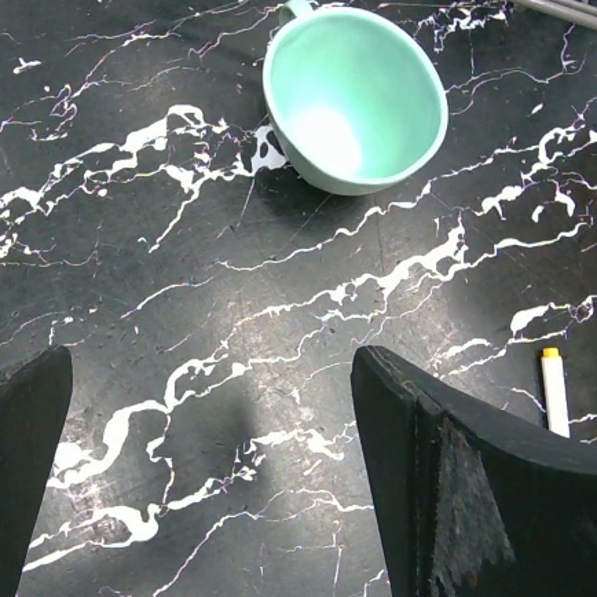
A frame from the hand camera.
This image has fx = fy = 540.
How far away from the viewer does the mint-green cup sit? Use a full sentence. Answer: From the lens, the mint-green cup is about 0.299 m away.
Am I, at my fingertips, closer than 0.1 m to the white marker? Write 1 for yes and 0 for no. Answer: 0
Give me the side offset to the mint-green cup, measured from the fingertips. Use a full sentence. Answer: The sideways correction needed to align the end effector with the mint-green cup is 0.074 m right.
